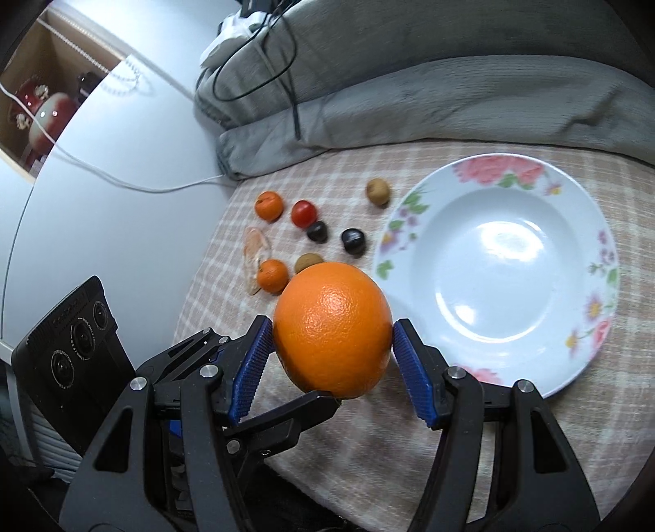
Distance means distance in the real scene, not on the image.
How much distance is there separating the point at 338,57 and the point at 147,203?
40.2 cm

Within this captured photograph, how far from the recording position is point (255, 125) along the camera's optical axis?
0.396m

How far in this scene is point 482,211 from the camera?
6.67 inches

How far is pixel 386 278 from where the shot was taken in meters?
0.177

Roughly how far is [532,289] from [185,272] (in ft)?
1.765

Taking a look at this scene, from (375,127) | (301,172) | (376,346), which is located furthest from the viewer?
(301,172)

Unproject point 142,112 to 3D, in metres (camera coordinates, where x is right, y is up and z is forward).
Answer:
(-0.355, 0.276, 0.318)

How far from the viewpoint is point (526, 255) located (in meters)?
0.140

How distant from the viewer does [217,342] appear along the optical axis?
150mm

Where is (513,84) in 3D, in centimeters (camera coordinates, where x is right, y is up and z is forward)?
(16.9, 16.0, 14.3)

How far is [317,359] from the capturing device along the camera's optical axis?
0.334 feet

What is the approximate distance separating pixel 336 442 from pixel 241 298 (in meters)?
0.213

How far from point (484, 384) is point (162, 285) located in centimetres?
51.9

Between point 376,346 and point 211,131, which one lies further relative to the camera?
point 211,131

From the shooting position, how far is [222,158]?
43.3cm

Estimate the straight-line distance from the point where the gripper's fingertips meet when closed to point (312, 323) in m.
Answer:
0.026

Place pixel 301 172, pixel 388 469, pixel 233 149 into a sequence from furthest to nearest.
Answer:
pixel 233 149 → pixel 301 172 → pixel 388 469

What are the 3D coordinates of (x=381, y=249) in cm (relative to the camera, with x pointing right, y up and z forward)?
(3.8, 0.7, 18.5)

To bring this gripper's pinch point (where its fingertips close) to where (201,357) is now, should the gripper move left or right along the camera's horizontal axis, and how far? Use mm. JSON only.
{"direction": "left", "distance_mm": 83}

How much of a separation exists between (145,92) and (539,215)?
61.1cm

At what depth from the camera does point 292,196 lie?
0.346 metres

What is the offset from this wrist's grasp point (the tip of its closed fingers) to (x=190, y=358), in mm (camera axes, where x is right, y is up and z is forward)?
(-91, -29, 8)

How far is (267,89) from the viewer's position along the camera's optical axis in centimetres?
31.9

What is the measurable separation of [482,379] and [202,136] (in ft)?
1.876

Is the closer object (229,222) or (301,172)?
(301,172)

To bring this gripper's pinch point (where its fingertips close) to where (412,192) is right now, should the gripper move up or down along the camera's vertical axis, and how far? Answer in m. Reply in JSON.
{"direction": "up", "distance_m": 0.089}
